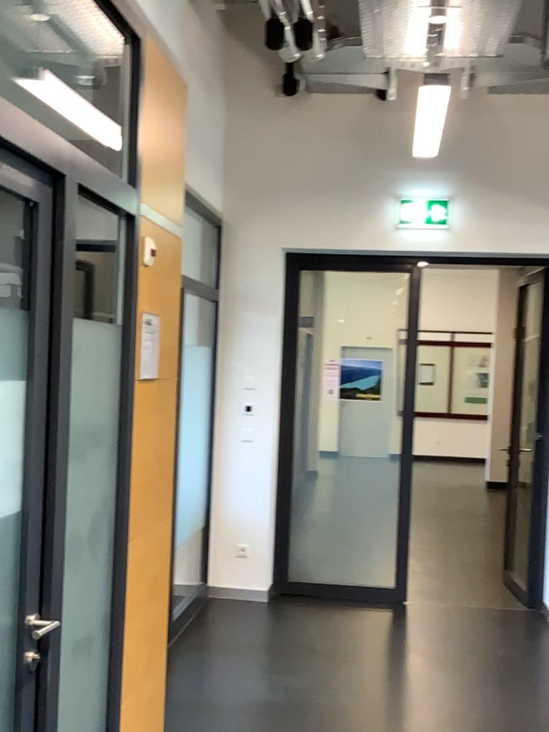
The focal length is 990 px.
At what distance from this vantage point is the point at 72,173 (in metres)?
2.36

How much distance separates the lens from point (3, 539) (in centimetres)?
212

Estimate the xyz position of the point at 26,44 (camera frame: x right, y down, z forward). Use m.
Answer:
(-0.84, -1.09, 3.39)

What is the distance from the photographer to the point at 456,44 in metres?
4.85

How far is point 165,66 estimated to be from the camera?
3.17 meters

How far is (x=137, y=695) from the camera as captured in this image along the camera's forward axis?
3035 mm

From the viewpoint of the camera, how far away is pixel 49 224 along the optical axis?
2.28 meters

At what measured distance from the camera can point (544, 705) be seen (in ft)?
15.5

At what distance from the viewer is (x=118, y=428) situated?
2.83 m

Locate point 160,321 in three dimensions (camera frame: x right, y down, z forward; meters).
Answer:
(-0.36, -0.14, 3.15)

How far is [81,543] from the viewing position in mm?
2680
